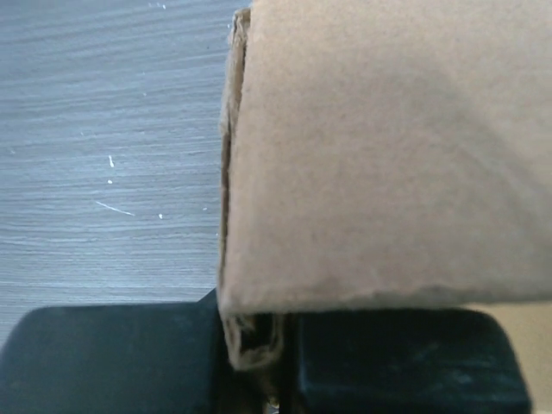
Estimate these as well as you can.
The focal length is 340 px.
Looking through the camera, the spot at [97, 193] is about 27.6 cm away.
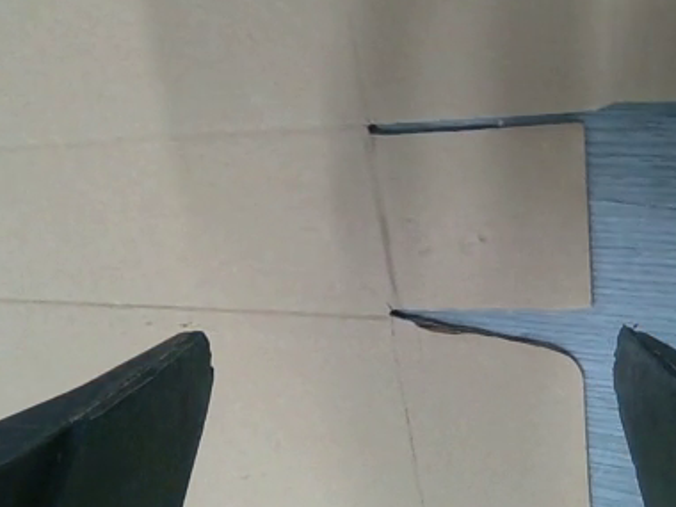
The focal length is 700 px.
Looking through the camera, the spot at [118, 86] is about 22.2 cm away.
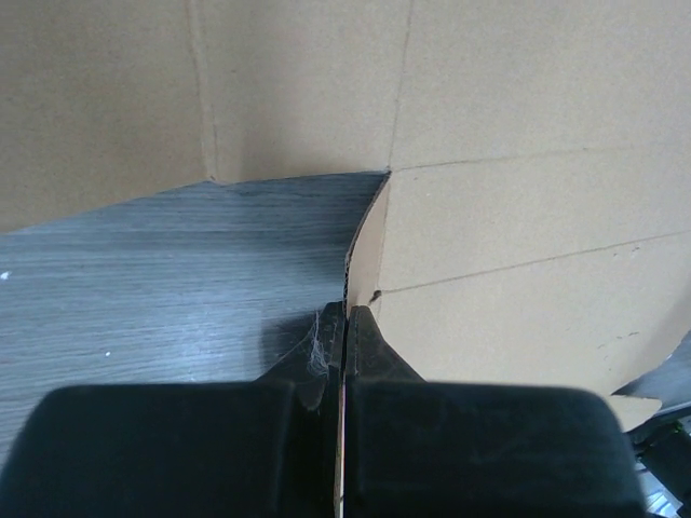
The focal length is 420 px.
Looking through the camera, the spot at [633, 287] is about 28.1 cm away.
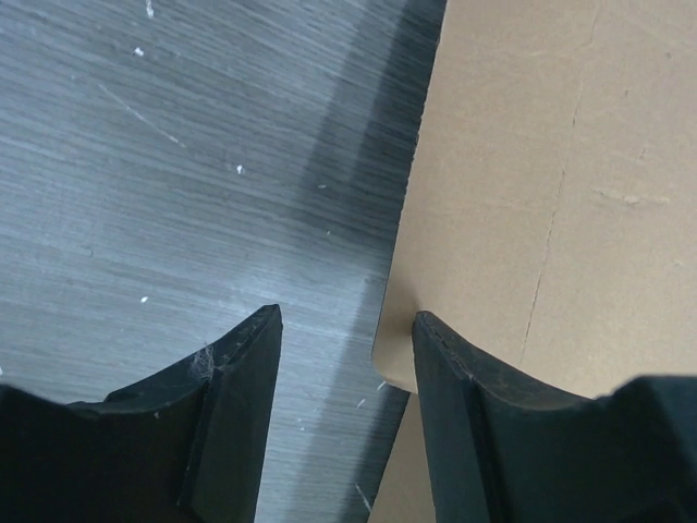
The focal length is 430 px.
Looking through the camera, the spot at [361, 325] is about 22.2 cm away.
